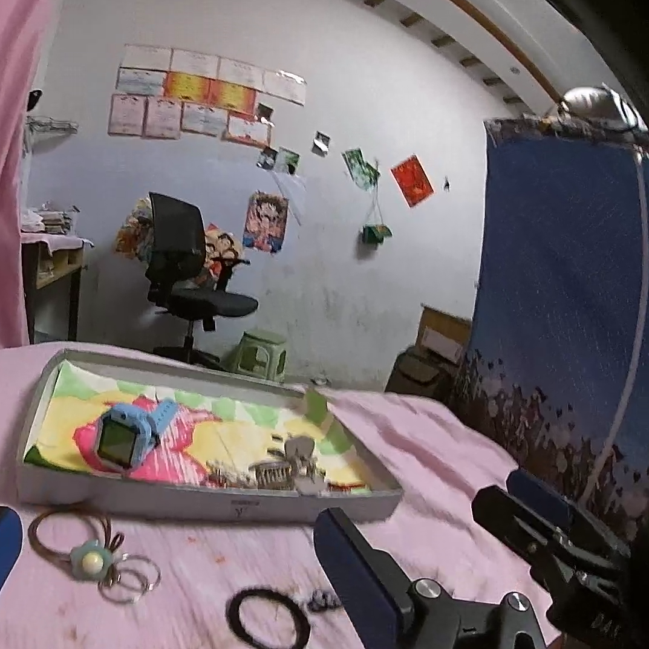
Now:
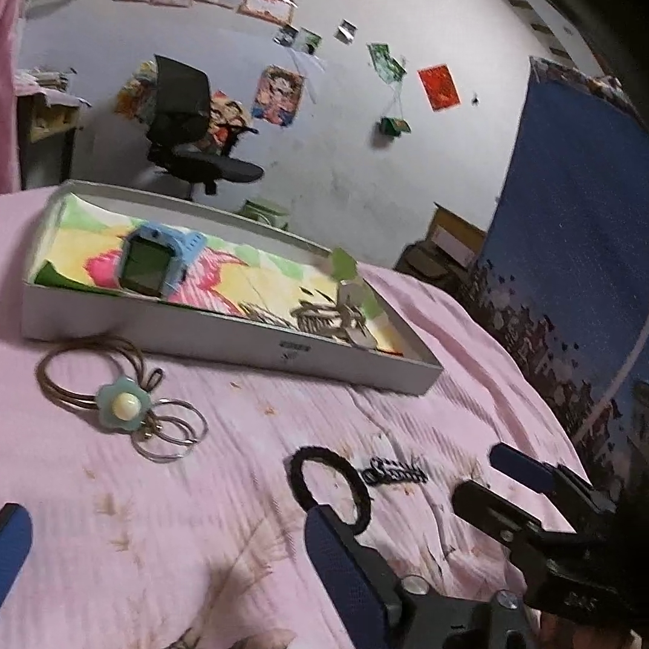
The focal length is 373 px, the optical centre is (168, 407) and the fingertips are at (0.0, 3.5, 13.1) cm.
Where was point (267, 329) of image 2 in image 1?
[217, 494]
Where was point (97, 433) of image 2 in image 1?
[70, 581]
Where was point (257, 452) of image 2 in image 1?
[201, 595]
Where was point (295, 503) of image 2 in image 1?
[229, 634]
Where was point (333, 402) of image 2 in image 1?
[284, 545]
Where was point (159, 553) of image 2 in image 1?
out of view
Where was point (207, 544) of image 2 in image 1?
out of view
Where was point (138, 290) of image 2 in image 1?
[112, 462]
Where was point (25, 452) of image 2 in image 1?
[13, 592]
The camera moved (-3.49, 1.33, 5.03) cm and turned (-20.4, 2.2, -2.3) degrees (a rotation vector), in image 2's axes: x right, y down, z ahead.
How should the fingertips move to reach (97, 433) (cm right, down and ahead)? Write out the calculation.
In image 1: (70, 581)
Lens distortion: too large to triangulate
Depth by eye ≈ 15.9 cm
Right of the camera = (x − centre x) × depth / focal length = (97 − 168) × 15.9 / 373 = -3.0 cm
Down from the camera = (y − centre y) × depth / focal length = (433 − 407) × 15.9 / 373 = 1.1 cm
Offset = (right, down, depth) − fingertips = (-3.0, 1.1, 15.9) − (0.0, 3.5, 13.1) = (-3.0, -2.4, 2.8) cm
Would the fingertips close on that exact spot? no
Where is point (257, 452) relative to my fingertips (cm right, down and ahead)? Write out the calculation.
In image 1: (201, 595)
Lens distortion: significant, but it mostly cancels in the depth
Corrected for the turn = (201, 595) rotated by (20.4, -2.2, 2.3) degrees = (180, 449)
Disparity in x = 180 − 257 = -77 px
Pixels from centre = 180 − 168 = 12 px
Depth = (focal length × move right − pixels from centre × move ahead) / disparity = (373 × (-3.49) − 12 × 5.03) / (-77) = (-1301.77 − 60.36) / (-77) = -1362.13 / (-77) = 17.7 cm
Right of the camera = (x − centre x) × depth / focal length = (257 − 168) × 17.7 / 373 = 4.2 cm
Down from the camera = (y − centre y) × depth / focal length = (452 − 407) × 17.7 / 373 = 2.1 cm
Offset = (right, down, depth) − fingertips = (4.2, 2.1, 17.7) − (0.0, 3.5, 13.1) = (4.2, -1.4, 4.6) cm
Would the fingertips close on that exact spot? no
